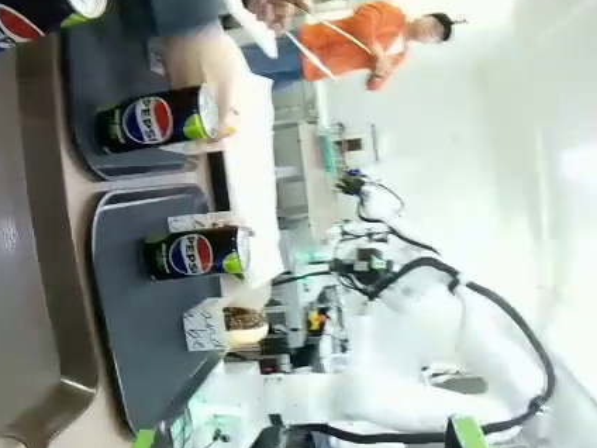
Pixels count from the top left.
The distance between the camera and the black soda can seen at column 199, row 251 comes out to 53.4 centimeters.
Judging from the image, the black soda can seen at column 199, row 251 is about 11.9 centimeters long.
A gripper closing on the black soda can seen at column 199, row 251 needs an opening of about 5.0 centimeters.
